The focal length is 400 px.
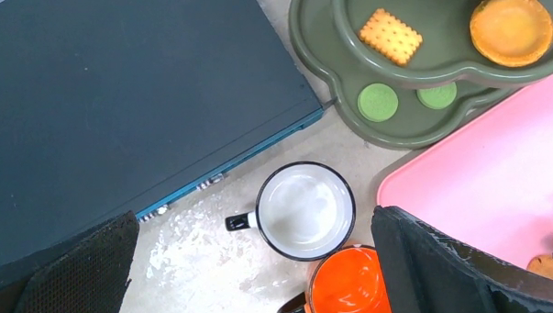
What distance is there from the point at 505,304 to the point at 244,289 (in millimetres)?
396

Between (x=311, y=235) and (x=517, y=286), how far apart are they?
28.2cm

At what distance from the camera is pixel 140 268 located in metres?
0.44

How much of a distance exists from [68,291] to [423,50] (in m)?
0.31

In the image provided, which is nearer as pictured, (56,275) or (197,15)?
(56,275)

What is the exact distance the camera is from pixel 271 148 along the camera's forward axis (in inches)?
17.90

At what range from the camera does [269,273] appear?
0.44 meters

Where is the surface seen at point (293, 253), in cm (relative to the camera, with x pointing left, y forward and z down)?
(-1.5, 34.8, 8.5)

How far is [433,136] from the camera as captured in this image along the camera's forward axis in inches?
17.24

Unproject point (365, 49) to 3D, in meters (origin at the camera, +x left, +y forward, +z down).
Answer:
(-0.072, 0.317, -0.087)

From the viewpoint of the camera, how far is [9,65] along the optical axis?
428 mm

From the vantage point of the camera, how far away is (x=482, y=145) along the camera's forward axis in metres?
0.45

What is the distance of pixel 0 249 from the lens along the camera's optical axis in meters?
0.41

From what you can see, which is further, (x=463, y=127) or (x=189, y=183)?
(x=463, y=127)

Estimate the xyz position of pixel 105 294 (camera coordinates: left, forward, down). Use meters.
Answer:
(0.051, 0.118, 0.041)

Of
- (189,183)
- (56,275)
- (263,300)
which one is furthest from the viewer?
(263,300)

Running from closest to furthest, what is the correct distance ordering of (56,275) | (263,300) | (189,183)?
(56,275) < (189,183) < (263,300)

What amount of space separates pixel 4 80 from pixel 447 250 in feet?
1.58

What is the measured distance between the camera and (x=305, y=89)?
0.42 metres

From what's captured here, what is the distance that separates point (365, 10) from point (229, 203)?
248mm

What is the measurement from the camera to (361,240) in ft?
1.44

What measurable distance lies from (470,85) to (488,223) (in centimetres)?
15.8

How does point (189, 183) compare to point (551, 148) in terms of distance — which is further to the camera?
point (551, 148)
